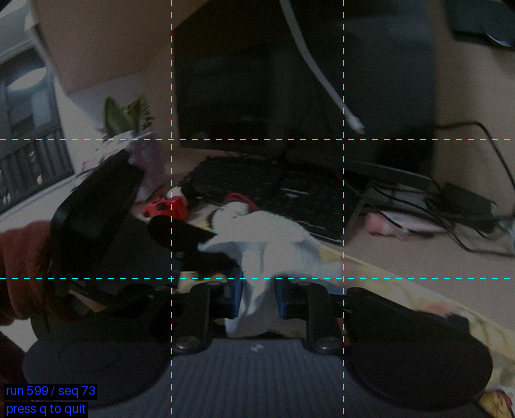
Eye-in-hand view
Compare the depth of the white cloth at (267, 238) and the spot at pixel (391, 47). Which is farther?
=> spot at pixel (391, 47)
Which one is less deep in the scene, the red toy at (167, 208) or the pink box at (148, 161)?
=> red toy
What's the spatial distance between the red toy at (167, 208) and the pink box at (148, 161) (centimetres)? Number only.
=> 24.7
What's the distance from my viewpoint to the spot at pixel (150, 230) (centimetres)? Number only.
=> 19.1
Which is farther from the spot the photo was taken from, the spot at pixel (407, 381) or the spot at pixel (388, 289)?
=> spot at pixel (388, 289)
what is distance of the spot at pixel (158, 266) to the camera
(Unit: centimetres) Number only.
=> 17.1
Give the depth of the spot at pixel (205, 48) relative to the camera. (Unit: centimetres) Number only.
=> 47.2
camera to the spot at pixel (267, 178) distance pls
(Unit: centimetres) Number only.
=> 43.8
